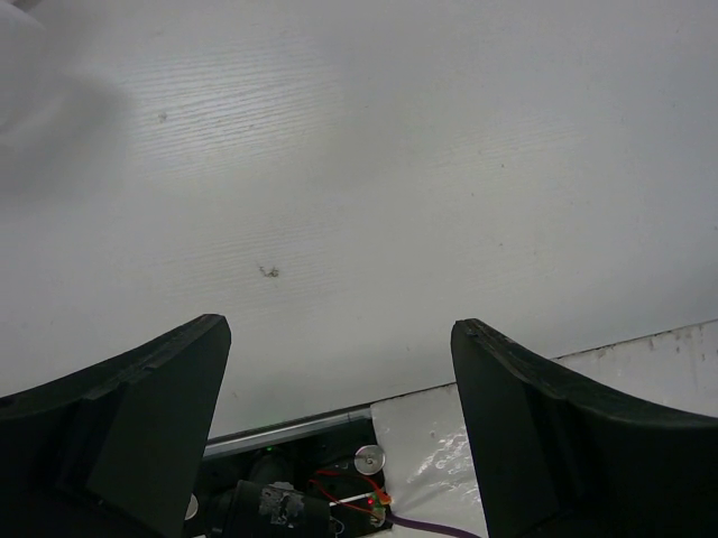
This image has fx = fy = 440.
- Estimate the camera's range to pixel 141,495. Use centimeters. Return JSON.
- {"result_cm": 9.2}
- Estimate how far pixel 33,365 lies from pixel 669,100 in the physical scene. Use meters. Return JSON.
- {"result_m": 0.636}
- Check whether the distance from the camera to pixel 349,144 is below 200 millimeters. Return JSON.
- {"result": false}
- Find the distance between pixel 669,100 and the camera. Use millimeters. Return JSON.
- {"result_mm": 417}
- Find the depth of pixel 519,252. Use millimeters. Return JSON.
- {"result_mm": 415}
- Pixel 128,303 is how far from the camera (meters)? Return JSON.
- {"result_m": 0.382}
